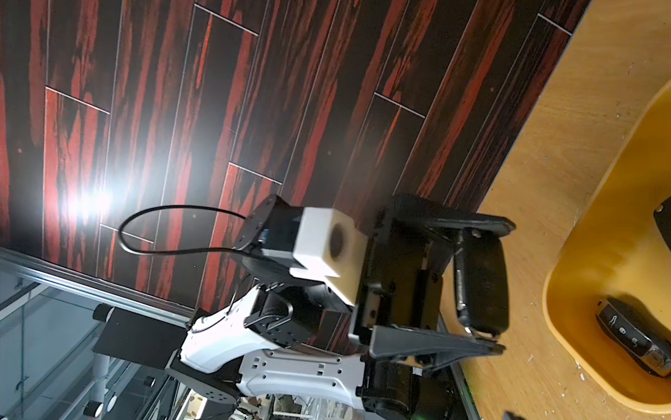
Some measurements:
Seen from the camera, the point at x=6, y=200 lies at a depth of 783 millimeters.
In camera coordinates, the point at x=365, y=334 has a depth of 224 millimeters.
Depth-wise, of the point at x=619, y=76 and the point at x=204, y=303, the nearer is the point at x=619, y=76.
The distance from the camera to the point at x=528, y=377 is 381 millimeters.
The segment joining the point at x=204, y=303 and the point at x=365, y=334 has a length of 714 millimeters.
